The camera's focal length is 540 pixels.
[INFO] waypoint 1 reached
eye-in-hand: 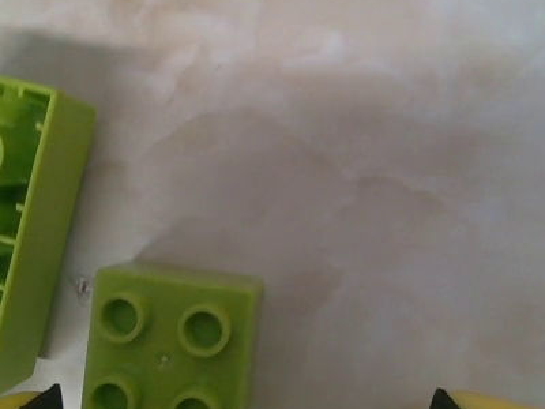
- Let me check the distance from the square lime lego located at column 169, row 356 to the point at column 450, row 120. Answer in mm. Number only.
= 76
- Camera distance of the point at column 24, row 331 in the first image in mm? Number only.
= 111
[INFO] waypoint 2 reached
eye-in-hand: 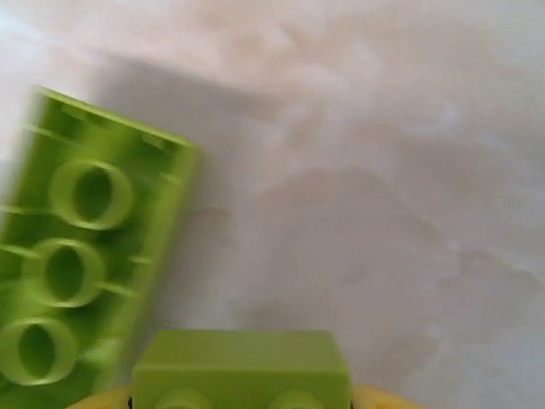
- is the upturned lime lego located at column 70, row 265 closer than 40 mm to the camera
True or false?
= False.
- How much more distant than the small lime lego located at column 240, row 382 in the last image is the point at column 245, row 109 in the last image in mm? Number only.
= 46
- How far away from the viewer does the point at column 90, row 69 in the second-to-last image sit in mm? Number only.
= 124
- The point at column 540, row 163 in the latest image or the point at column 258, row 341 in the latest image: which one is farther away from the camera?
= point at column 540, row 163 in the latest image
